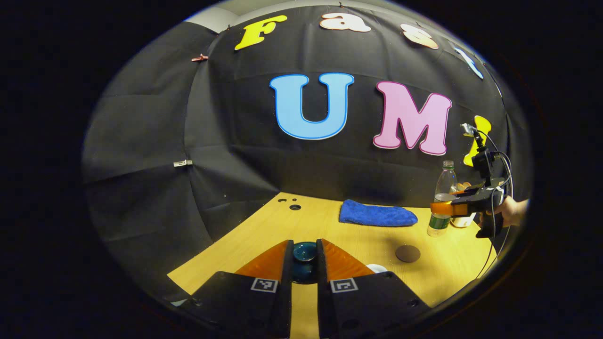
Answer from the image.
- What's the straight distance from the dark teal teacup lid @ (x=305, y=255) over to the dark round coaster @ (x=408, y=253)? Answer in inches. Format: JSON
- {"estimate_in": 18.8}
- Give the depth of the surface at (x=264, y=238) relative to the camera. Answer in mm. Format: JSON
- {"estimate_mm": 476}
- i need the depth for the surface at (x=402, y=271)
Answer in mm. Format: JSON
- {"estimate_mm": 275}
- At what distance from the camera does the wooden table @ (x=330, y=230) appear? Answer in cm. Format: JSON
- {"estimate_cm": 52.8}
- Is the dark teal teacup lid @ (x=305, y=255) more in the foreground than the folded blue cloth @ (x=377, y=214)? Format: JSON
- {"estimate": true}
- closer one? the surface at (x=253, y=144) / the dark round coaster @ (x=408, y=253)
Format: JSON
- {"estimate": "dark round coaster @ (x=408, y=253)"}
